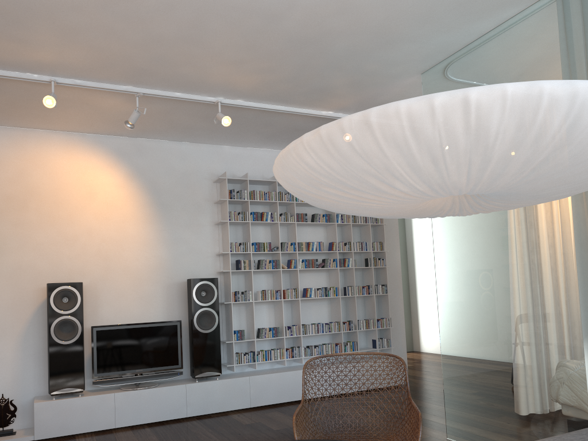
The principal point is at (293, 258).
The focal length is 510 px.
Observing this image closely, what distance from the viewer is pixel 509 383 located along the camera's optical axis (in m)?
3.25

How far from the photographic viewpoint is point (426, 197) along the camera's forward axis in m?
1.84

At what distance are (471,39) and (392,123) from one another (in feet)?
8.17

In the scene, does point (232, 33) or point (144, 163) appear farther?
point (144, 163)

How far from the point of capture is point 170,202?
17.2ft

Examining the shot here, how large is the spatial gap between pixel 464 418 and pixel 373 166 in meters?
2.64

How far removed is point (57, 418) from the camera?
14.2 feet

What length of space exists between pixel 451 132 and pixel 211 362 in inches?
158

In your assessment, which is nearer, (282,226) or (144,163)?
(144,163)

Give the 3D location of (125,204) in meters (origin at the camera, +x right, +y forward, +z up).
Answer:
(-1.68, 5.05, 0.54)

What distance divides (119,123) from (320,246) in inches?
96.4

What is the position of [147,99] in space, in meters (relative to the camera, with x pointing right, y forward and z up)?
(-1.21, 4.18, 1.31)

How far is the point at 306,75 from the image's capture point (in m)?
3.89

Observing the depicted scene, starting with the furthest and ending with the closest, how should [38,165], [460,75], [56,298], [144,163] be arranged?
[144,163]
[38,165]
[56,298]
[460,75]

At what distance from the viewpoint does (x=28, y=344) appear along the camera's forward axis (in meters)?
4.58

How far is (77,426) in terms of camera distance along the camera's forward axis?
4.38 metres

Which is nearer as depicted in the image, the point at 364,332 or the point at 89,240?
the point at 89,240

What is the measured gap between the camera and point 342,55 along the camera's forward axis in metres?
3.59

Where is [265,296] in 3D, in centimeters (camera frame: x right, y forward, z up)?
(-31, 540, -40)

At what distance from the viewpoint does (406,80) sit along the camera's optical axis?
4077mm

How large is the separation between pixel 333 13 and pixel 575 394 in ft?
8.55

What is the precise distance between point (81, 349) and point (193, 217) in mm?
1710

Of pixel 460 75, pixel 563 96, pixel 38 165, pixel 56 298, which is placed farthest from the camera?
pixel 38 165
